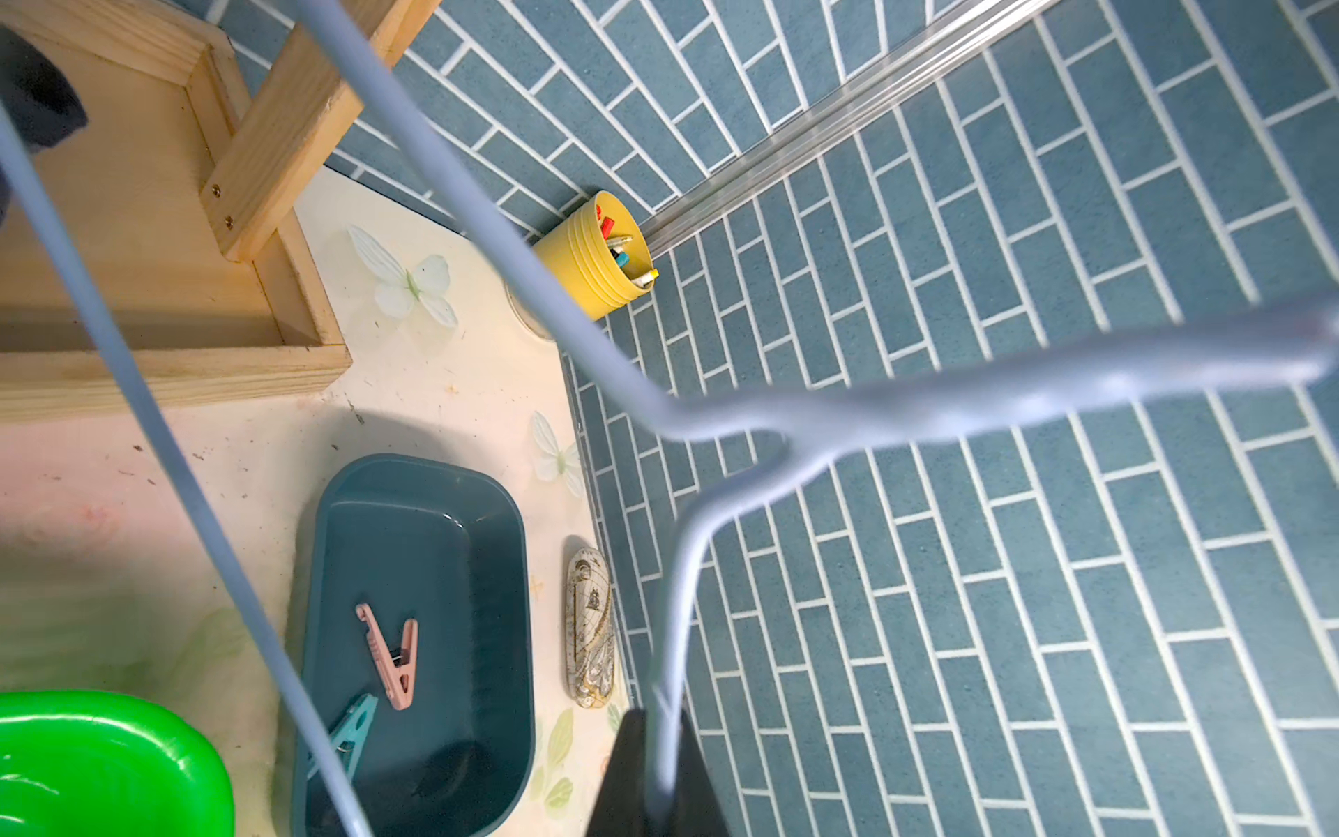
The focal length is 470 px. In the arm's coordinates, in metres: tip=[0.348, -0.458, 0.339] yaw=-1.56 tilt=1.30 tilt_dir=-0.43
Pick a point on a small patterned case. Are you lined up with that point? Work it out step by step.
Small patterned case: at (591, 629)
Where the gripper would land if it went straight down: (207, 750)
Gap right in the picture ≈ 0.308 m
Gap up in the picture ≈ 0.118 m
Picture right, in the arm's axes = (cos(yaw), sin(yaw)) = (cos(-1.56), sin(-1.56)) = (0.011, -1.000)
Picture up, in the arm's axes = (-sin(yaw), cos(yaw)) = (1.000, 0.011)
Move = gap right × picture right + gap up × picture up = 0.308 × (0.011, -1.000) + 0.118 × (1.000, 0.011) = (0.121, -0.307) m
New position = tip + move = (0.348, -0.458) + (0.121, -0.307) = (0.469, -0.765) m
Length of the move = √(0.121² + (-0.307)²) = 0.330 m
Lined up (within 0.02 m)? 0.330 ≥ 0.02, so no
